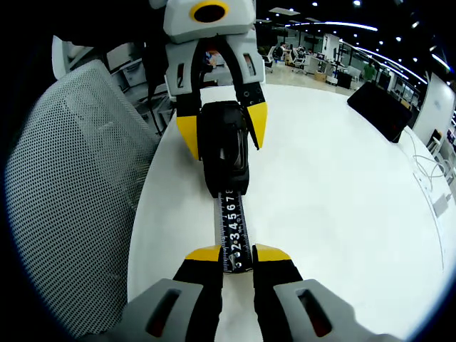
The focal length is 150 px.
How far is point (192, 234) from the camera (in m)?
0.141
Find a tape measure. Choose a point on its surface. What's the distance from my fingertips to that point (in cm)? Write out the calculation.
Where the fingertips would meet: pixel (238, 244), depth ≈ 12.5 cm
Tape measure: pixel (233, 228), depth ≈ 12.6 cm
Forward = object depth - fingertip depth = 12.6 - 12.5 = 0.1 cm
Right of the fingertips ≈ -0.4 cm
Down from the fingertips ≈ -1.6 cm
Straight-line distance = sqrt(forward^2 + right^2 + down^2) = sqrt(0.1^2 + (-0.4)^2 + (-1.6)^2) = 1.7 cm
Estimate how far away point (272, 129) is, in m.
0.253
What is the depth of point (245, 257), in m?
0.108
